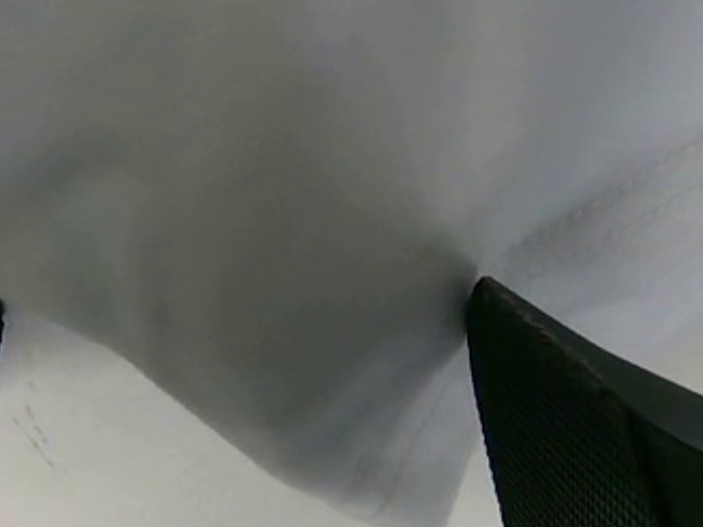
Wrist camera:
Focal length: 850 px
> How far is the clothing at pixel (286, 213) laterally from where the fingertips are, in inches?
From here, 0.4 in right.
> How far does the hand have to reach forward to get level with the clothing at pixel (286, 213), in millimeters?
Still 6 mm.
